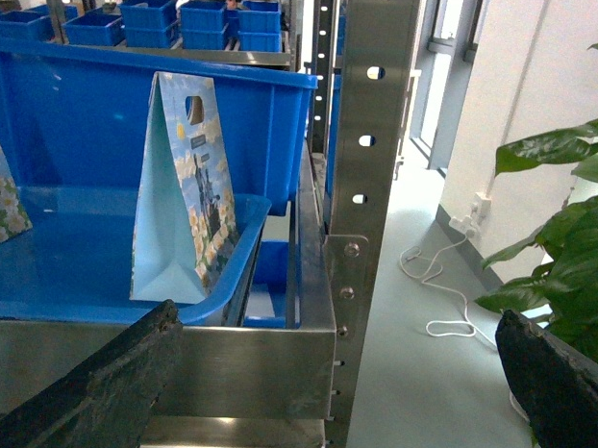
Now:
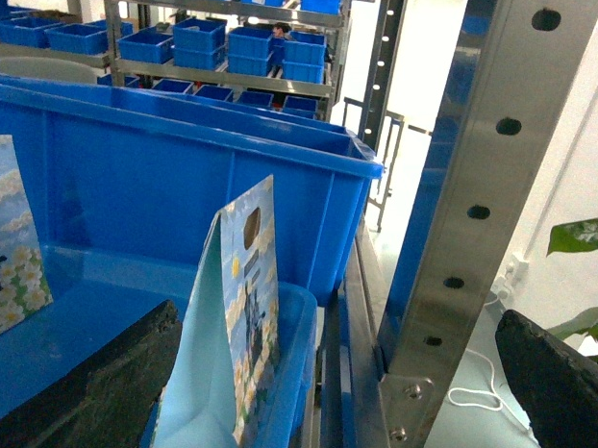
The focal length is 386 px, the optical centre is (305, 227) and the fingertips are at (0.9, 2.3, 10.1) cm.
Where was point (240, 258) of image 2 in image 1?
[184, 127]
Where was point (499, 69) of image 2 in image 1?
out of view
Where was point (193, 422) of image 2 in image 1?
[164, 273]
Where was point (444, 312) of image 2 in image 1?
[365, 170]
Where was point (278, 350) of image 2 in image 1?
[237, 235]
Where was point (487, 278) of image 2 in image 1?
[394, 133]
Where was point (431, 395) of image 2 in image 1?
[367, 251]
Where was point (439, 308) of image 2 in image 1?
[360, 166]
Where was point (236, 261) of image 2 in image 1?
[181, 127]
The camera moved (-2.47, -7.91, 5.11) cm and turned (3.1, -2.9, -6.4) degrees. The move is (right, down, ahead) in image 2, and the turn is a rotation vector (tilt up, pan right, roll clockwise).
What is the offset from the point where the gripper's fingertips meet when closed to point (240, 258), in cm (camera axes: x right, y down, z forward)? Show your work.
In image 1: (184, 127)
Lens distortion: small
Without the rotation = (184, 127) rotated by (-3.1, 2.9, 6.4) degrees = (217, 139)
Disparity in y = 139 - 258 = -119 px
Pixels from centre = 139 - 227 = -88 px
Depth = (focal length * move down - pixels from centre * move ahead) / disparity = (386 * (-7.91) - (-88) * 5.11) / (-119) = (-3053.26 - (-449.68)) / (-119) = -2603.58 / (-119) = 21.9 cm
Right of the camera = (x - centre x) * depth / focal length = (240 - 305) * 21.9 / 386 = -3.7 cm
Down from the camera = (y - centre y) * depth / focal length = (258 - 227) * 21.9 / 386 = 1.8 cm
From the fingertips = (right, down, depth) - fingertips = (-3.7, 1.8, 21.9) - (0.9, 2.3, 10.1) = (-4.6, -0.5, 11.8) cm
Between the fingers? no
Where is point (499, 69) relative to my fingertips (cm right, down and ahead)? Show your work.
In image 1: out of view, so can't triangulate
Depth by eye ≈ 18.7 cm
Right of the camera = (x - centre x) * depth / focal length = (499 - 305) * 18.7 / 386 = 9.4 cm
Down from the camera = (y - centre y) * depth / focal length = (69 - 227) * 18.7 / 386 = -7.7 cm
From the fingertips = (right, down, depth) - fingertips = (9.4, -7.7, 18.7) - (0.9, 2.3, 10.1) = (8.5, -10.0, 8.6) cm
Between the fingers? no
